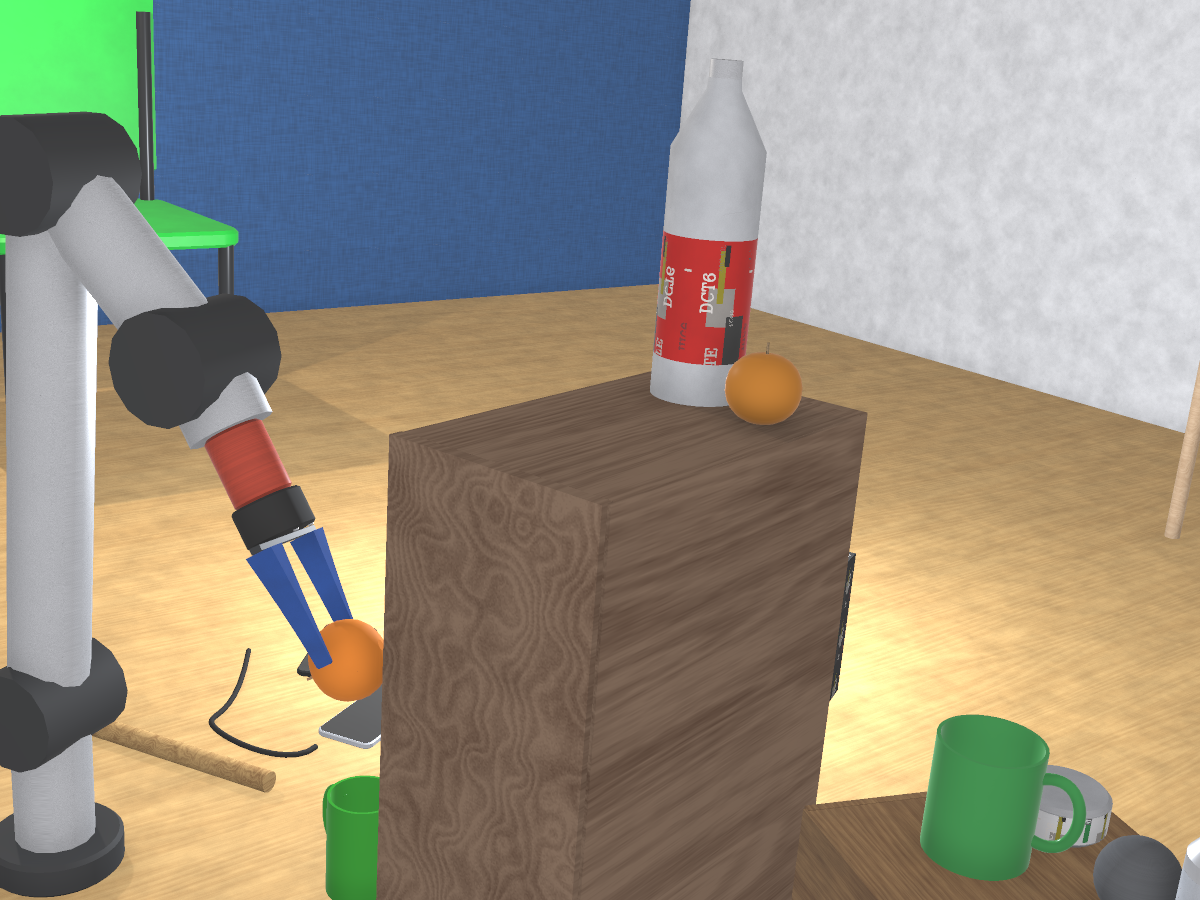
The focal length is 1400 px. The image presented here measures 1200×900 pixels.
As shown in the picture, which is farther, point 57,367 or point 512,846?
point 57,367

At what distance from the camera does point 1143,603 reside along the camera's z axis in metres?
2.350

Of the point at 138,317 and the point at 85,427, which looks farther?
the point at 85,427

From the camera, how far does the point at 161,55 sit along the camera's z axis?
3.615 m

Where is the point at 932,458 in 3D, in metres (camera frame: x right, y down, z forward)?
(0.731, 0.019, 3.079)

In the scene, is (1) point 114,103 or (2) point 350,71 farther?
(2) point 350,71

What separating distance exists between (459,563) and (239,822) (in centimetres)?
59.4

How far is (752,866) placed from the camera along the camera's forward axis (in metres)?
1.360

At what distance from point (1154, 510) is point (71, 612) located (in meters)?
2.214

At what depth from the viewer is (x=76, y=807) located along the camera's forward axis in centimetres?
140.6

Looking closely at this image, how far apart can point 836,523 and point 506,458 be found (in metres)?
0.370

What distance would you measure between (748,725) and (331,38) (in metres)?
3.085

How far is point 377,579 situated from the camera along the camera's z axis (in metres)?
2.216

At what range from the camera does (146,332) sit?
118.4 cm

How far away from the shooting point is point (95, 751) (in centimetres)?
166.2

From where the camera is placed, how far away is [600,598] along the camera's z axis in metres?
1.048

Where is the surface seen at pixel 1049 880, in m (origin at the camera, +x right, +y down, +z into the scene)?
(0.366, 0.351, 1.141)

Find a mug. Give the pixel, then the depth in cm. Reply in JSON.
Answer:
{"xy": [990, 800], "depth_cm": 111.3}
